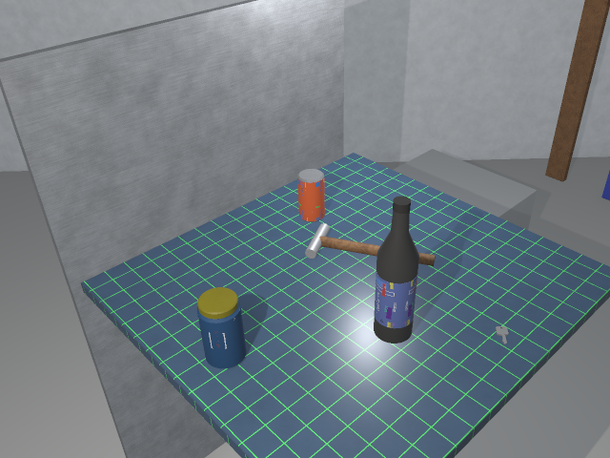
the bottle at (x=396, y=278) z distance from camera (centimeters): 105
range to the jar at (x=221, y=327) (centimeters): 103
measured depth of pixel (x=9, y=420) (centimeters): 216
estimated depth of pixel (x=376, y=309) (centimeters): 112
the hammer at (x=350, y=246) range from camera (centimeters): 137
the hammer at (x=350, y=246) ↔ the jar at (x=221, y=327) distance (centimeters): 44
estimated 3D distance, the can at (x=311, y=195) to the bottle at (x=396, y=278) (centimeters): 46
